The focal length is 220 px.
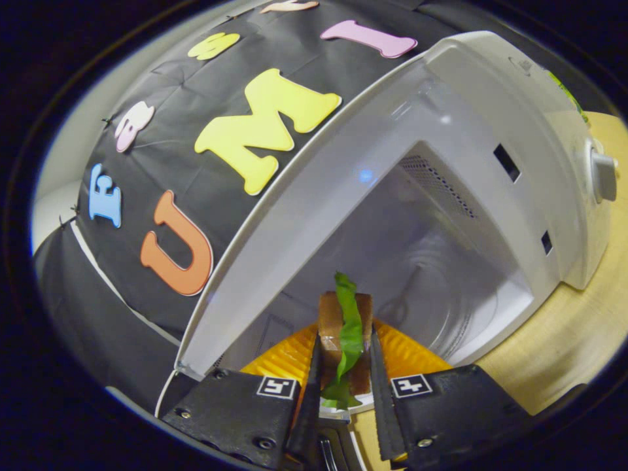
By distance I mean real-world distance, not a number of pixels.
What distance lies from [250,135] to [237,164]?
3.66 inches

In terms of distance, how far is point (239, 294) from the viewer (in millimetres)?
88

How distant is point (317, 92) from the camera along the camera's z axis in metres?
0.424

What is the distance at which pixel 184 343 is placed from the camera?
0.103 m

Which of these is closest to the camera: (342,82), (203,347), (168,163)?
(203,347)

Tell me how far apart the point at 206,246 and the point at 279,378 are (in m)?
0.542

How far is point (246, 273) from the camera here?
0.084 m

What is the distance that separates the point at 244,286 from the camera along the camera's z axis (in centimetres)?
8.6

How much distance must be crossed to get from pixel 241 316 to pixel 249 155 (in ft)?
1.648

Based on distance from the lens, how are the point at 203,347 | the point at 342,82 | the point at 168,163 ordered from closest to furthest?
the point at 203,347, the point at 342,82, the point at 168,163

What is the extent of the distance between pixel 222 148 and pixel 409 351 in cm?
61.1

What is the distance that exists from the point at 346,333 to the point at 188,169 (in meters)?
0.628

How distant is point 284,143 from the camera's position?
1.550ft

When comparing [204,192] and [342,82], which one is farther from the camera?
[204,192]

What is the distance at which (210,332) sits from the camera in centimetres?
9.8

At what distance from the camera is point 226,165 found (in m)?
0.501

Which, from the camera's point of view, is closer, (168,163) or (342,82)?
(342,82)

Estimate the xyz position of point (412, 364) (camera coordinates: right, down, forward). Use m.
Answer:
(0.043, 0.068, 0.072)

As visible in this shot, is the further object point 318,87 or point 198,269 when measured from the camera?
point 198,269

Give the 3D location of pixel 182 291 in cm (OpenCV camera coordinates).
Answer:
(-41.4, 18.9, 54.1)

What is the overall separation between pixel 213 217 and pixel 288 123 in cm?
33.4

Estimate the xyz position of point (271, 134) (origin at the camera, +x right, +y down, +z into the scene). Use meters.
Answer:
(-0.114, -0.289, 0.470)

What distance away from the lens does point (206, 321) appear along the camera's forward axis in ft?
0.311
